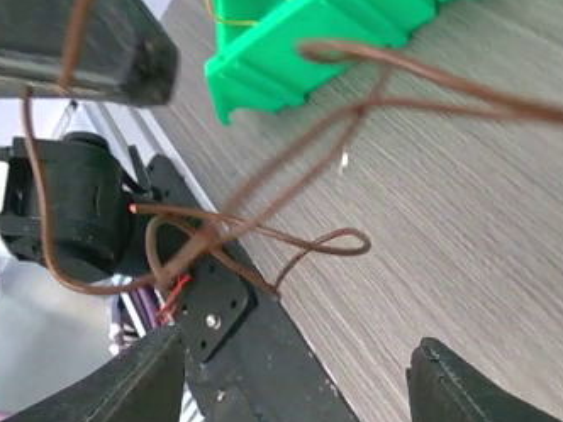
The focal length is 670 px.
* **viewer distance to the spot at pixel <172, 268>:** 49.7 cm
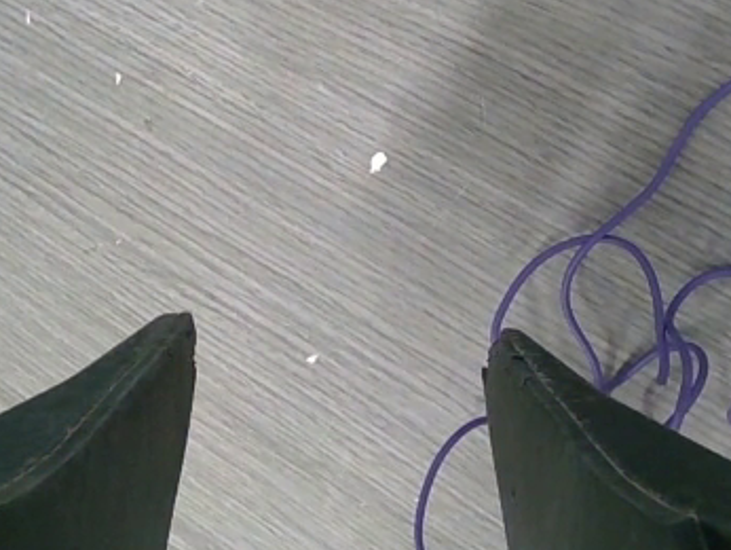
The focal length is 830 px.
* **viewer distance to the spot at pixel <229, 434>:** 25.6 cm
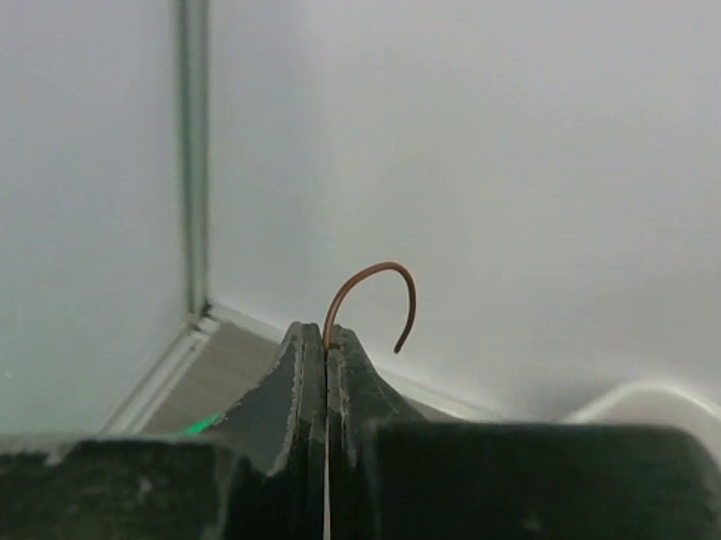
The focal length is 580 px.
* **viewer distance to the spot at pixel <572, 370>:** 71.8 cm
